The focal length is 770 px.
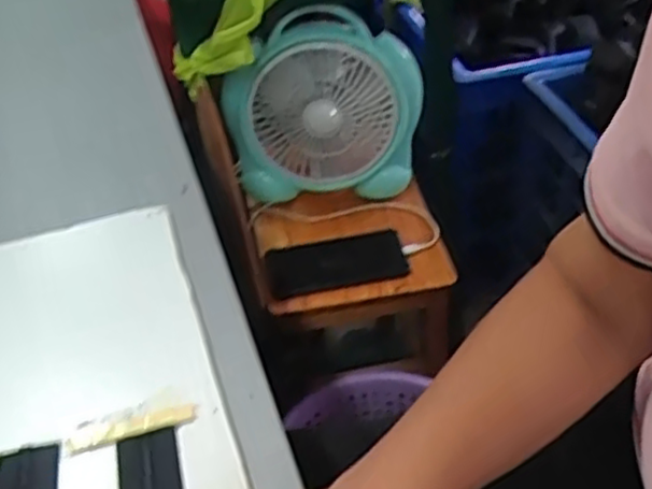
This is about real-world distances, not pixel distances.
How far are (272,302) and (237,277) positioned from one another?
0.05m

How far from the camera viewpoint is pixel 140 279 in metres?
0.58

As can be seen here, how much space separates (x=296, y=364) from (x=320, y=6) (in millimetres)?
432

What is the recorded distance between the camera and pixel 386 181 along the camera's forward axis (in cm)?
98.9

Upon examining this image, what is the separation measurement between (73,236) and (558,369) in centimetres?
32.1

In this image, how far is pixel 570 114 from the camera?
107.9cm

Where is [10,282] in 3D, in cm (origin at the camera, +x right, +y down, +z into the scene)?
(-21.2, 2.5, 52.4)

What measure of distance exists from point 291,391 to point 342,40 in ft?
1.44

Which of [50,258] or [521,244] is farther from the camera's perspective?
[521,244]

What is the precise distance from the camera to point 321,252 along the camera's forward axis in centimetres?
94.8

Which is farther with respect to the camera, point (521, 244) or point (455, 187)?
point (521, 244)

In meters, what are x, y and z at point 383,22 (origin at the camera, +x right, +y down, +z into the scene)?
(0.095, -0.366, 1.250)

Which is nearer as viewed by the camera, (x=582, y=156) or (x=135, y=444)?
(x=135, y=444)

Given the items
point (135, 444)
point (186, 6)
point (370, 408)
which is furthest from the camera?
point (370, 408)

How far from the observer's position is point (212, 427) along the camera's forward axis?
0.41m

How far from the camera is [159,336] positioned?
629 millimetres

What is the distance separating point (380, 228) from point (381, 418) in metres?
0.24

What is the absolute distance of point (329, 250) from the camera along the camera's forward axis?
0.95 m

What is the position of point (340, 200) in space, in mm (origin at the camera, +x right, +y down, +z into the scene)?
(19, -57, 984)

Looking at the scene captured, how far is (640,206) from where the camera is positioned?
328 mm

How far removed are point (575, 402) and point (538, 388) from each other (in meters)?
0.04

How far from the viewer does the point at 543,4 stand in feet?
4.46

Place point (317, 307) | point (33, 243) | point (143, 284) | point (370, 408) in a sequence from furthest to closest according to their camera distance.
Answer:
point (370, 408)
point (317, 307)
point (143, 284)
point (33, 243)
